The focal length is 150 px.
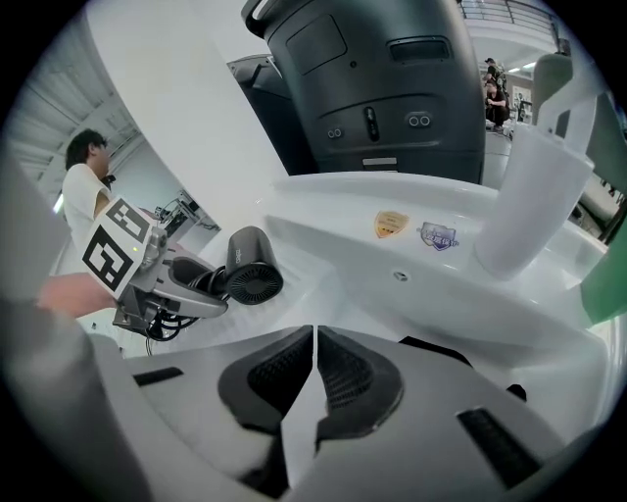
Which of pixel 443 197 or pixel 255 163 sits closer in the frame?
pixel 443 197

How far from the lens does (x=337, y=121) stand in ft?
1.090

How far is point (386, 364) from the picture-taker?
0.050m

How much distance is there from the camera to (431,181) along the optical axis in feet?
0.456

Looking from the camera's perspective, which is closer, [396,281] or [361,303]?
[396,281]

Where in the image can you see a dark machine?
[377, 84]

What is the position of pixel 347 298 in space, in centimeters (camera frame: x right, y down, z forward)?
(5.5, 8.4, 24.9)

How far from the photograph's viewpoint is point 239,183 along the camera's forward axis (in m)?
0.315

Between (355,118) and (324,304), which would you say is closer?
(324,304)

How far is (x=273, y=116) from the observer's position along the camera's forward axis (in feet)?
1.407

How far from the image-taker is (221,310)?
167 mm

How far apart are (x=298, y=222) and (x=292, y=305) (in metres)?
0.130

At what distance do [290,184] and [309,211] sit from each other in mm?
122

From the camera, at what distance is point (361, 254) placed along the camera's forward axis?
0.177m

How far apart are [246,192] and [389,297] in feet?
1.227

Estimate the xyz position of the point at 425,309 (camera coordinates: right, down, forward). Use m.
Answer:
(0.134, 0.072, 0.150)

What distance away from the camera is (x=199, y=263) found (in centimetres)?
20.0

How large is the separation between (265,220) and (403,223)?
0.865 ft
